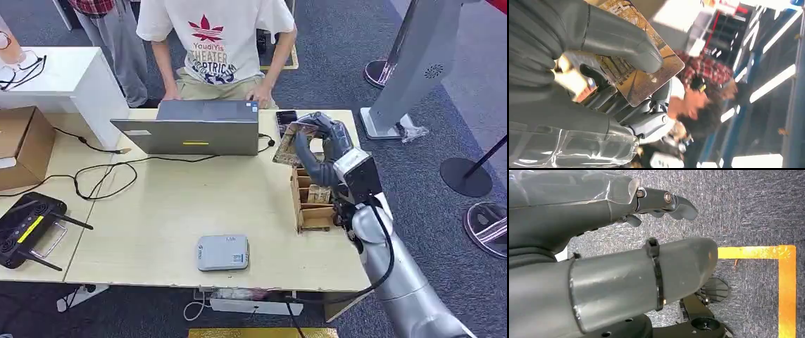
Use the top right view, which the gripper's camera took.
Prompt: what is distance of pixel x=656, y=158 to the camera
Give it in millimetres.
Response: roughly 1842 millimetres

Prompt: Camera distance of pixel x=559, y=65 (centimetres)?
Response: roughly 49.8 centimetres

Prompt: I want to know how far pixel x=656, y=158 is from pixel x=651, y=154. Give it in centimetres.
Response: roughly 9.4 centimetres

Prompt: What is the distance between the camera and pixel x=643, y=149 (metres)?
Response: roughly 1.997 metres

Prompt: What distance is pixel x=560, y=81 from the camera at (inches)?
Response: roughly 20.6 inches

